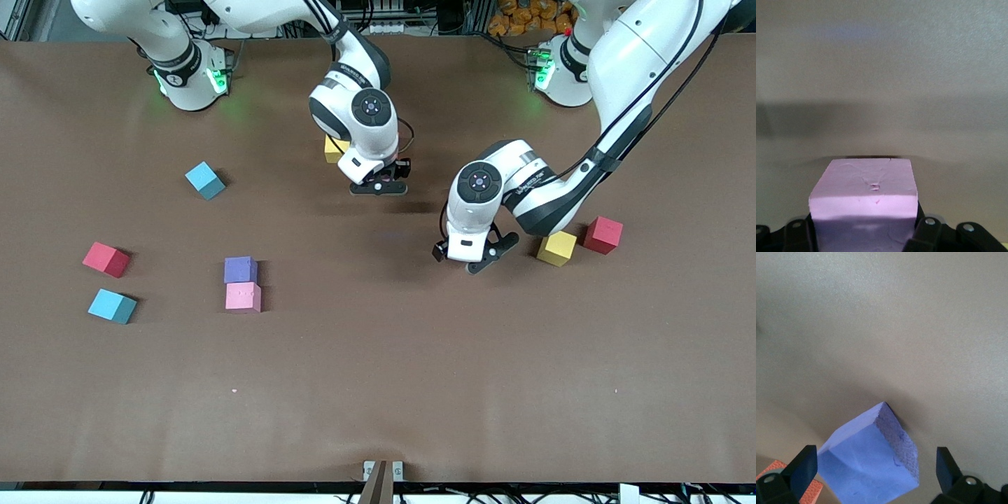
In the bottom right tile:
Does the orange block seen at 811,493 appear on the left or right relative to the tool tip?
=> left
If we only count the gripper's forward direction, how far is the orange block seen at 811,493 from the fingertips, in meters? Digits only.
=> 0.036
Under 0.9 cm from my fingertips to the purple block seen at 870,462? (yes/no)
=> No.
